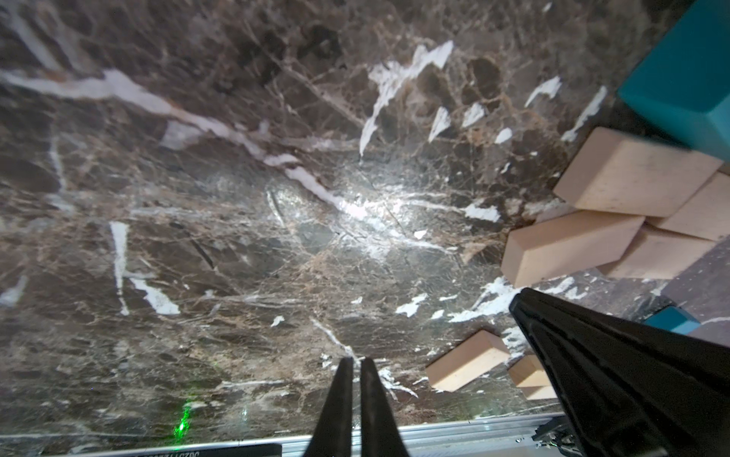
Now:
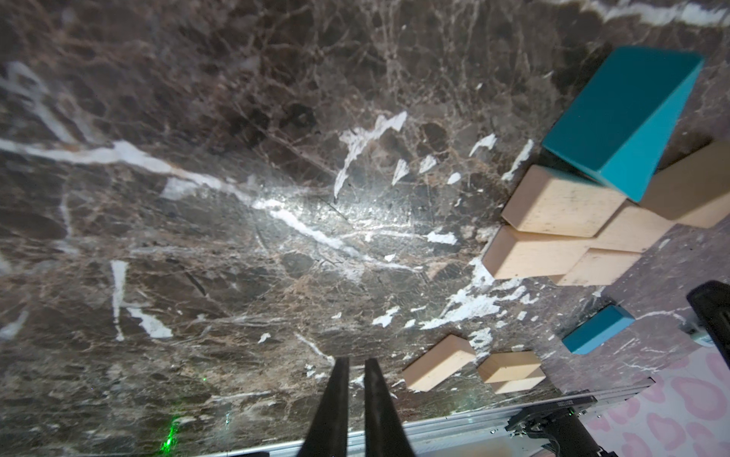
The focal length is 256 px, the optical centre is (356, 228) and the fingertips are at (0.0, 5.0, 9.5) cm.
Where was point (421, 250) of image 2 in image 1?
[456, 227]
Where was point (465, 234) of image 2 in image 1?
[511, 209]
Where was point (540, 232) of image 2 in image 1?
[602, 210]
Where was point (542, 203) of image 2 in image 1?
[610, 173]
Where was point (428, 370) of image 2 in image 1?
[455, 368]
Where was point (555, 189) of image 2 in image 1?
[627, 155]
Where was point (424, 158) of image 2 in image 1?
[470, 108]
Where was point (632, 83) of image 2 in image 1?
out of view
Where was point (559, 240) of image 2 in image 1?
[621, 223]
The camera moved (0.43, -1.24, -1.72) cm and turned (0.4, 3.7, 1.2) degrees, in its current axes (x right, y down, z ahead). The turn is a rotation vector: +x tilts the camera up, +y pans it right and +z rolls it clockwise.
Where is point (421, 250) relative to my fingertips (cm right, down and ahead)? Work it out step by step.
Match in image 1: (456, 227)
Lens distortion: small
Without the rotation = (456, 227) rotated by (-0.4, -3.7, -1.2) degrees = (437, 227)
Disparity in y = 227 - 250 = -23 px
Pixels from centre = 227 - 228 = -1 px
Depth = (focal length · move down - pixels from centre · move ahead) / disparity = (256 · (-1.24) - (-1) · (-1.72)) / (-23) = (-317.44 - 1.72) / (-23) = -319.16 / (-23) = 13.9 cm
Right of the camera = (x - centre x) · depth / focal length = (421 - 356) · 13.9 / 256 = 3.5 cm
Down from the camera = (y - centre y) · depth / focal length = (250 - 228) · 13.9 / 256 = 1.2 cm
Offset = (right, down, depth) - fingertips = (3.5, 1.2, 13.9) - (0.0, 5.0, 9.5) = (3.5, -3.8, 4.4) cm
Between the fingers? no
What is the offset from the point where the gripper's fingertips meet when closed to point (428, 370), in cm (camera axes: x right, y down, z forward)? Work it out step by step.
Match in image 1: (455, 368)
Lens distortion: small
Without the rotation = (455, 368) rotated by (-0.4, -3.7, -1.2) degrees = (440, 365)
Disparity in x = 440 - 428 = 12 px
Pixels from centre = 440 - 356 = 84 px
Depth = (focal length · move right - pixels from centre · move ahead) / disparity = (256 · 0.43 - 84 · (-1.72)) / 12 = (110.08 - (-144.48)) / 12 = 254.56 / 12 = 21.2 cm
Right of the camera ≈ 6.0 cm
Down from the camera ≈ 11.0 cm
Offset = (right, down, depth) - fingertips = (6.0, 11.0, 21.2) - (0.0, 5.0, 9.5) = (6.0, 6.0, 11.7) cm
Between the fingers? no
